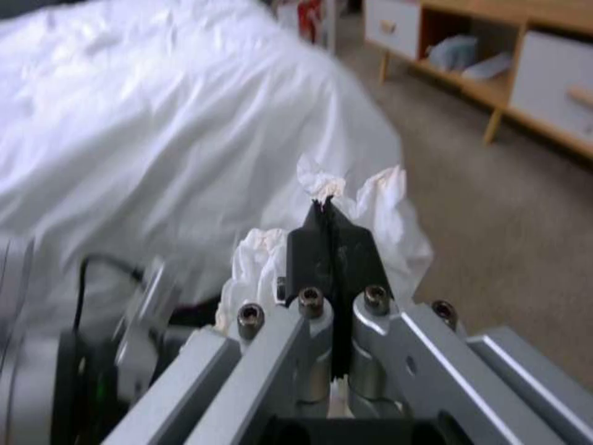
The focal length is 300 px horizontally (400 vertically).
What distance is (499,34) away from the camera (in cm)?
119.6

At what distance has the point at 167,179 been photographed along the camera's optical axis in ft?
1.139

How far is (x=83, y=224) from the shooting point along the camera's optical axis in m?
0.340

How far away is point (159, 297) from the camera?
27.0 cm

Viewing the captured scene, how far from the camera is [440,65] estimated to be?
51.03 inches

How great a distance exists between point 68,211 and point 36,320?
112 mm

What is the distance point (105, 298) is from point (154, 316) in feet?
0.531

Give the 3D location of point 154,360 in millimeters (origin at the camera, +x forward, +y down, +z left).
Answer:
(257, 89, 123)

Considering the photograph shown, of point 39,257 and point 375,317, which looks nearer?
point 375,317

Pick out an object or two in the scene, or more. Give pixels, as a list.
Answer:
- crumpled white tissue [382,204]

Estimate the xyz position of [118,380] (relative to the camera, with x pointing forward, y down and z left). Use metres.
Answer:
(0.238, 0.094, 0.142)

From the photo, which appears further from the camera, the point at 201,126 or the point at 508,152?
the point at 508,152

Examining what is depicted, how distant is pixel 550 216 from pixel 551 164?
24.1cm

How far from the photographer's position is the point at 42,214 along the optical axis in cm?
33.5

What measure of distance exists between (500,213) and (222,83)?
0.938 m

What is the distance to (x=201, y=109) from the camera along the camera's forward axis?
0.351m

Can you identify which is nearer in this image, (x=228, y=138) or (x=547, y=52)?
(x=228, y=138)

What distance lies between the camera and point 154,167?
34.1cm
